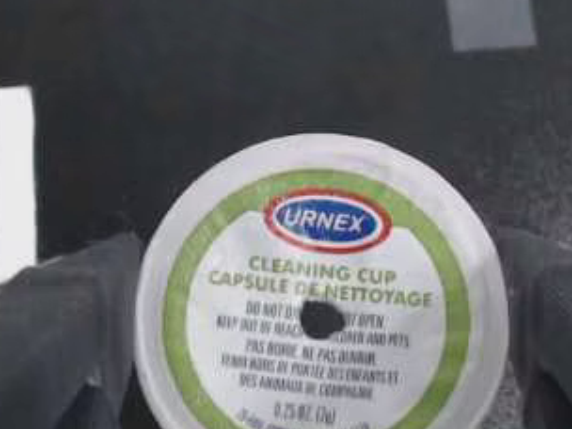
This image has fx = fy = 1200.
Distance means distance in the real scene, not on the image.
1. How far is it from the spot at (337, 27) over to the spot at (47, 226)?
around 7.8 cm
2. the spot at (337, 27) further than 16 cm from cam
yes
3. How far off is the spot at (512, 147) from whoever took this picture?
around 26.4 cm
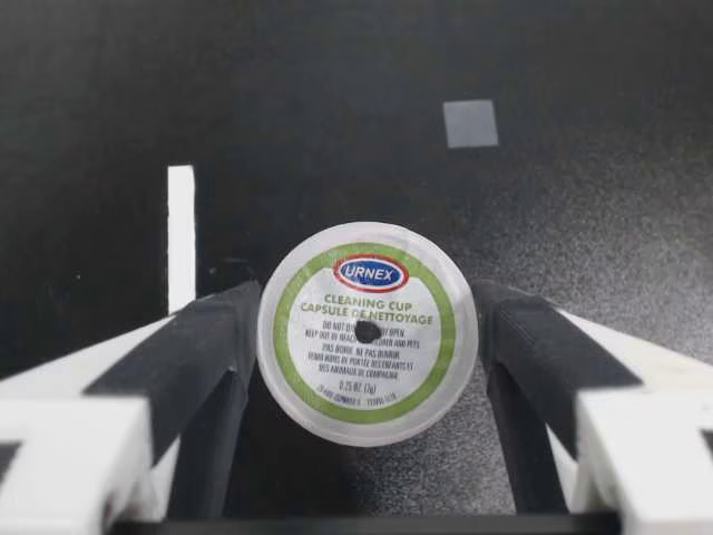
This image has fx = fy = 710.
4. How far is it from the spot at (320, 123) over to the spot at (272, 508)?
around 13.8 cm
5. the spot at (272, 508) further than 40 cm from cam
no
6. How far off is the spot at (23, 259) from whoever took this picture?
around 24.8 cm
